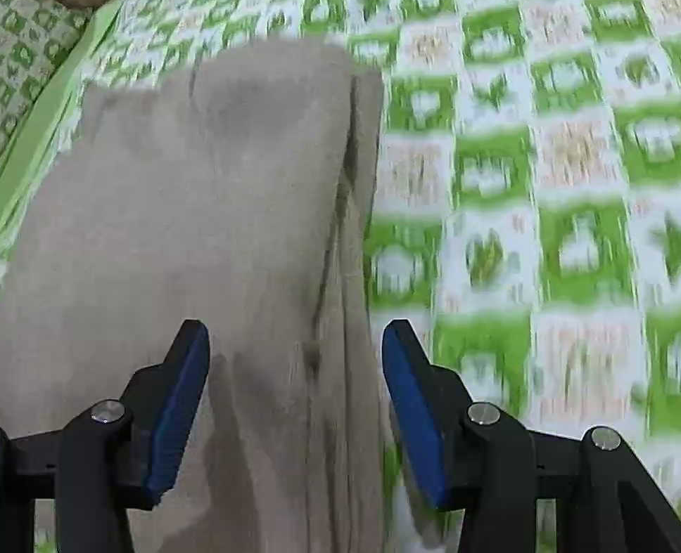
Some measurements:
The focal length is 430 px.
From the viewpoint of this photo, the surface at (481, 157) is 19.6 centimeters away.
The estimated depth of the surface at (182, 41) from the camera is 35.2 centimeters.
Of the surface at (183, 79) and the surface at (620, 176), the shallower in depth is the surface at (620, 176).
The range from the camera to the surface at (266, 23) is 30.1 centimeters.
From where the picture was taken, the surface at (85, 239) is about 19.2 centimeters away.
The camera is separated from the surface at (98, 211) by 19.9 centimeters.
